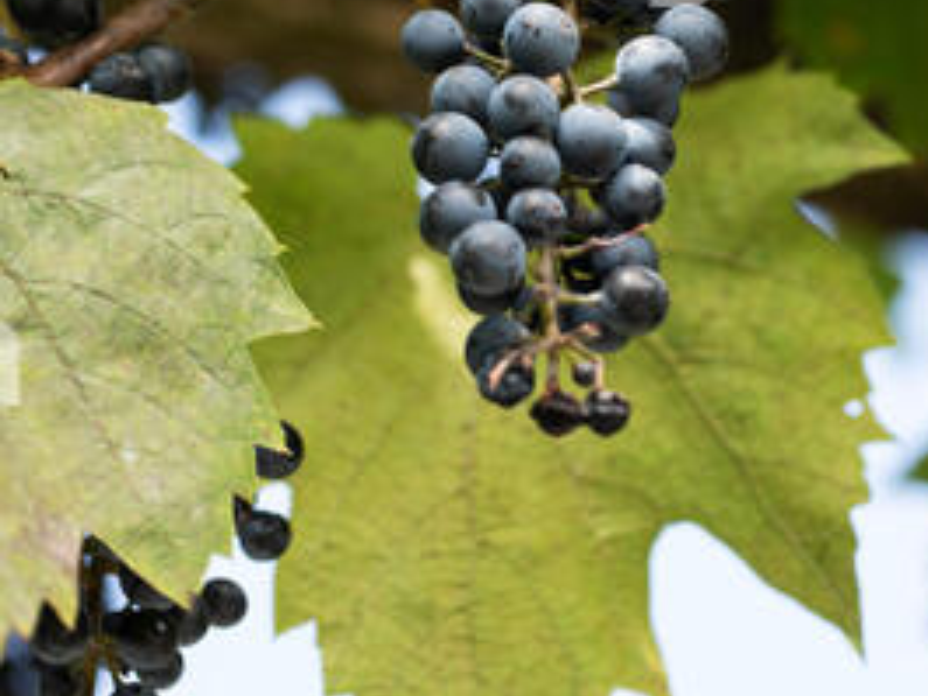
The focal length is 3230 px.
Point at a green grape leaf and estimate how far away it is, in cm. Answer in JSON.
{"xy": [520, 501], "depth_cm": 65.2}
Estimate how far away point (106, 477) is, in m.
0.52
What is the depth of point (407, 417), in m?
0.66
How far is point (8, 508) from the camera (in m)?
0.51
